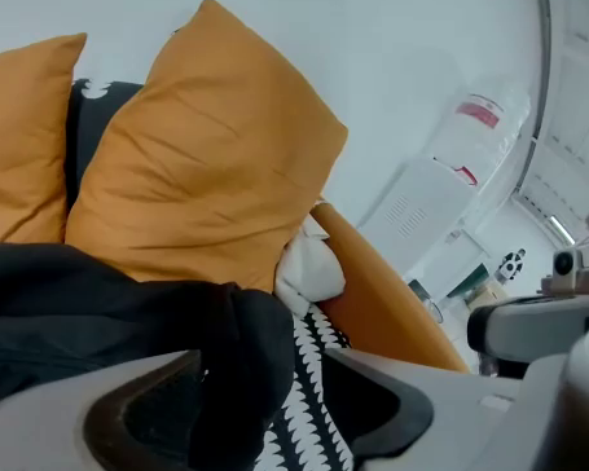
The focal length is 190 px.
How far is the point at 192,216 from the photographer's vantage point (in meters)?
0.242

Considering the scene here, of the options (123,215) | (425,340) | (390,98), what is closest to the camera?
(123,215)

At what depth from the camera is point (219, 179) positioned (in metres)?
0.254

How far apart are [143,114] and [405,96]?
29.53 inches

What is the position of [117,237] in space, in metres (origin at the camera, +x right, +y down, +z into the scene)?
(-0.223, -0.003, 0.189)

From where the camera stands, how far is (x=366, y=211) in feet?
2.861

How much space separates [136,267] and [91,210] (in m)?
0.101

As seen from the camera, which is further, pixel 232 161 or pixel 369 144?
pixel 369 144

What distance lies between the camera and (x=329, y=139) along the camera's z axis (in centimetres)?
39.6

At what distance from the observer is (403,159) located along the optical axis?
0.758 meters

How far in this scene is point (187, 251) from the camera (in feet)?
0.797

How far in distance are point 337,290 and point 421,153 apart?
2.523 ft

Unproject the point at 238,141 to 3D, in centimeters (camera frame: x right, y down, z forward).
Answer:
(-7.5, -13.4, 25.7)

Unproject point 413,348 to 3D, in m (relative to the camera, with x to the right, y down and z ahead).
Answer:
(0.214, 0.189, 0.286)

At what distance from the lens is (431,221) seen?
0.676 meters

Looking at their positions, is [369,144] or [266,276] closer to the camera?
[266,276]

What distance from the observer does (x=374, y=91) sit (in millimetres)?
510

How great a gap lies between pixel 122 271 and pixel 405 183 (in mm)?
918

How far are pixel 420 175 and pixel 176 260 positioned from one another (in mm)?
856

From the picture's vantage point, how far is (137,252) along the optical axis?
0.203 metres

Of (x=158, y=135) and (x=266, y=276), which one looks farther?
(x=266, y=276)

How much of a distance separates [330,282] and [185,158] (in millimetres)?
340

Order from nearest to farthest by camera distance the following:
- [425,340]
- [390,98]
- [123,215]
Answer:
[123,215] → [425,340] → [390,98]
